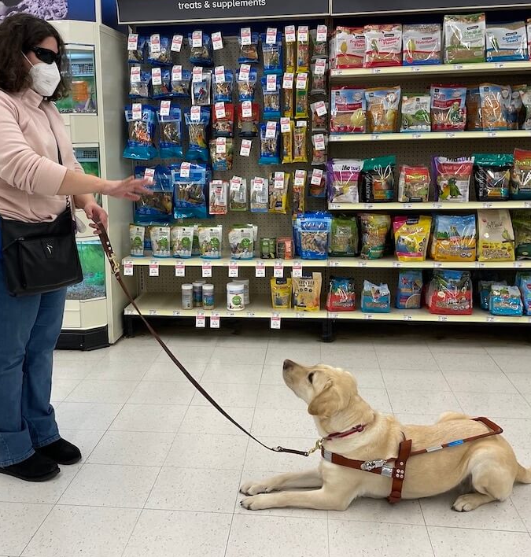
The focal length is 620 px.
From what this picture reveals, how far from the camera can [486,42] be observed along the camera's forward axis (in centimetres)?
409

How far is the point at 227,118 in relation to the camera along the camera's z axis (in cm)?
444

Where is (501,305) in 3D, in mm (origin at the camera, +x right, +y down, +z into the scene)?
(1625, 185, 4319)

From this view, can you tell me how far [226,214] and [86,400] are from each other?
6.54 ft

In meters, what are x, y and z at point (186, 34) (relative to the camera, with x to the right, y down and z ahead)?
(-0.59, -1.82, 4.53)

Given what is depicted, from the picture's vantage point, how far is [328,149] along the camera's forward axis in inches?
184

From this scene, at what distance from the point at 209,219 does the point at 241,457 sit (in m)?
2.41

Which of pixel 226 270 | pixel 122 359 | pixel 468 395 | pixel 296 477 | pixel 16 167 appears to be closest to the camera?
pixel 16 167

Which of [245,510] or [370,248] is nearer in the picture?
[245,510]

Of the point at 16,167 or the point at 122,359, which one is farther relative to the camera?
the point at 122,359

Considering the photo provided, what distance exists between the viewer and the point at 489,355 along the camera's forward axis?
13.8 feet

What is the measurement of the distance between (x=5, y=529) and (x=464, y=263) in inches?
127

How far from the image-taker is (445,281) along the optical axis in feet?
14.2

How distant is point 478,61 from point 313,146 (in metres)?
1.22

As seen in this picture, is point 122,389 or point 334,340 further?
point 334,340

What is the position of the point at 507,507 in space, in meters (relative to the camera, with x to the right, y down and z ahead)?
(0.92, 0.87, 2.41)

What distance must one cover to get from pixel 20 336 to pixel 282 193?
98.1 inches

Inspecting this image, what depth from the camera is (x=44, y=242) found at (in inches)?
92.6

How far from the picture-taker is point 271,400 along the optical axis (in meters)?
3.45

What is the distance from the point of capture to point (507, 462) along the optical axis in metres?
2.34

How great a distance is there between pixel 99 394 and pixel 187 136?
84.4 inches

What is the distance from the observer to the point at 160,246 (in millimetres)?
4547

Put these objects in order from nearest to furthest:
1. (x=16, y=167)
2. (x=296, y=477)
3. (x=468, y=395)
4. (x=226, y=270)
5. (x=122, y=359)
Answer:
(x=16, y=167) < (x=296, y=477) < (x=468, y=395) < (x=122, y=359) < (x=226, y=270)
